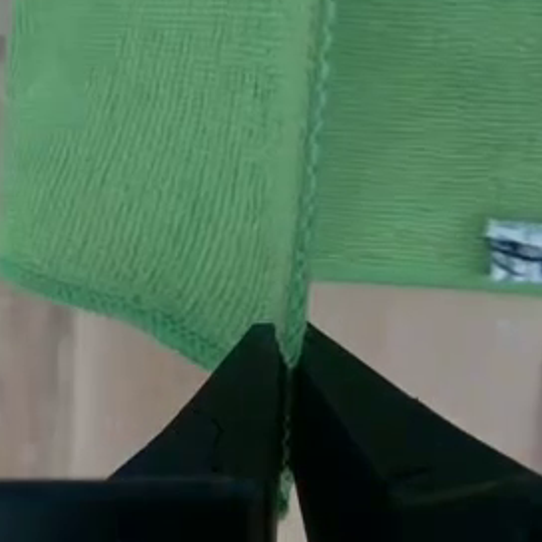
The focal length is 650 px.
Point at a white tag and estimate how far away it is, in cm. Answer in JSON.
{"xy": [527, 250], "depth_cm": 16.8}
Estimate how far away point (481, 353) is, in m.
0.182
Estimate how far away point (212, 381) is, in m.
0.081
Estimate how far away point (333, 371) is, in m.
0.084
